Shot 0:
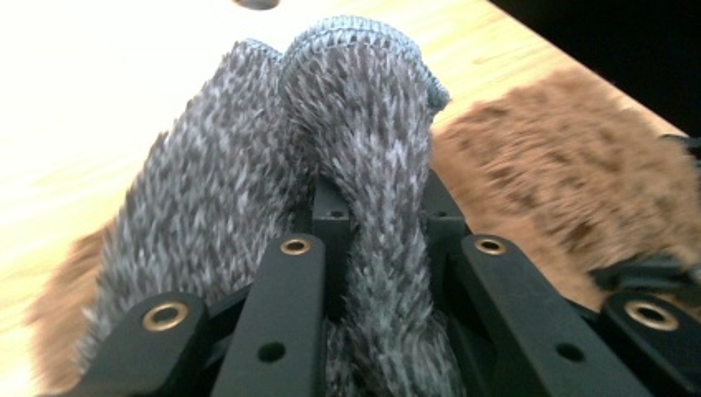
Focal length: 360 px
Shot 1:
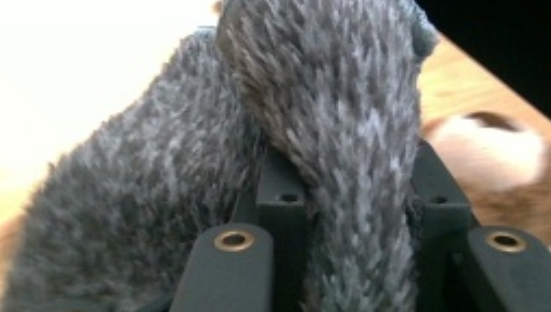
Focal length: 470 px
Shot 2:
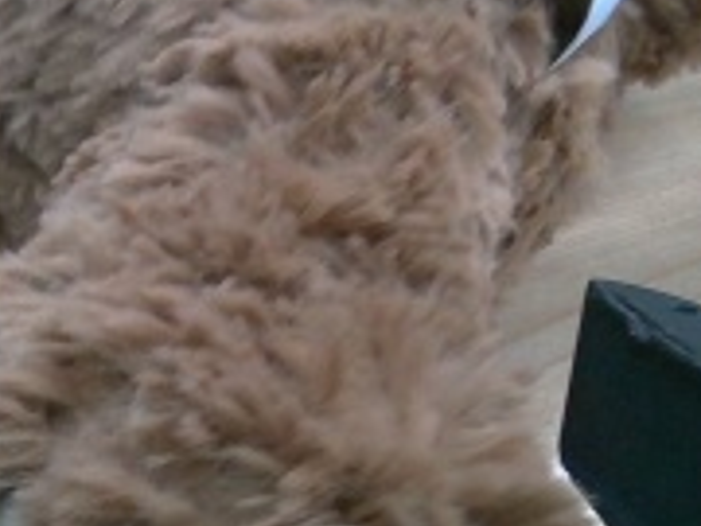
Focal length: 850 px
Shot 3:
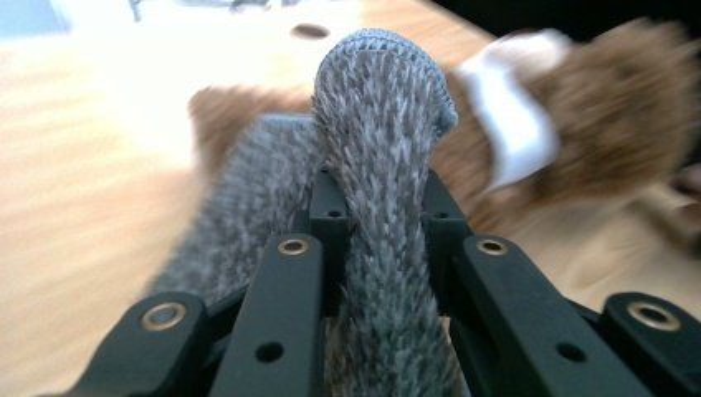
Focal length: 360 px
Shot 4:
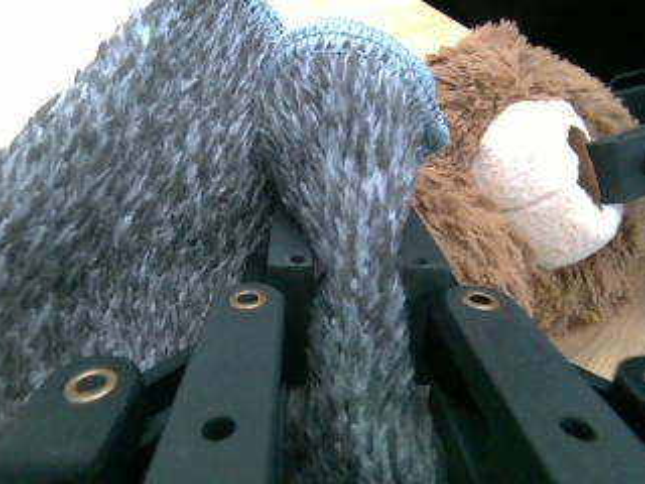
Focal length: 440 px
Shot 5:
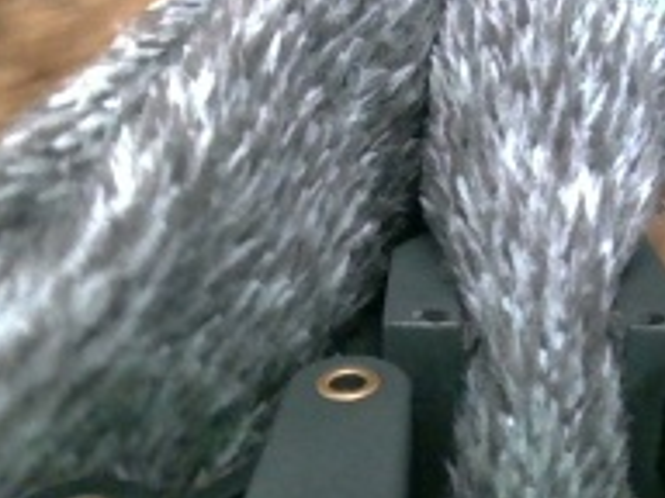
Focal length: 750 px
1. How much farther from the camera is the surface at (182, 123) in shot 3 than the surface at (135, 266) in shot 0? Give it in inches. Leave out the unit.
8.6
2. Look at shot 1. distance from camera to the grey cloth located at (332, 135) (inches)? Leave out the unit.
3.4
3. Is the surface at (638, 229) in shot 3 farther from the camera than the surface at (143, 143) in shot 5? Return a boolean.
True
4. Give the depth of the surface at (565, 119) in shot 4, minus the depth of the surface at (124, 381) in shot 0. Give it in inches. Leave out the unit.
5.3
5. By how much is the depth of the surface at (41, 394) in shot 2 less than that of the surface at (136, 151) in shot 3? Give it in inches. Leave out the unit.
8.0
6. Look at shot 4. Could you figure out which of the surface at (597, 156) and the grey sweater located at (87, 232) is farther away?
surface at (597, 156)
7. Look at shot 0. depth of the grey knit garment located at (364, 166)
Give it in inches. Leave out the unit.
3.5
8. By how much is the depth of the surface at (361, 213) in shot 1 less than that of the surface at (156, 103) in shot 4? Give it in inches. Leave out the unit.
1.2
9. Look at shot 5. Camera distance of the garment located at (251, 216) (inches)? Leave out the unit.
3.8
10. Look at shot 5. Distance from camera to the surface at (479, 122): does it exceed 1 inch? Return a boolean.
True
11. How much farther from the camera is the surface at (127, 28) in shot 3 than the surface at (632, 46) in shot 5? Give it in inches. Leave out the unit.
12.9
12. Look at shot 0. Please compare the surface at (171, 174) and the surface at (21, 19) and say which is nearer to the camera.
surface at (171, 174)
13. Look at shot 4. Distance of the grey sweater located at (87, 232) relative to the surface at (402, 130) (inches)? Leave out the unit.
3.0
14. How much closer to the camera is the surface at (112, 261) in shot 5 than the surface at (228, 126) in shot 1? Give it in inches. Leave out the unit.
1.1
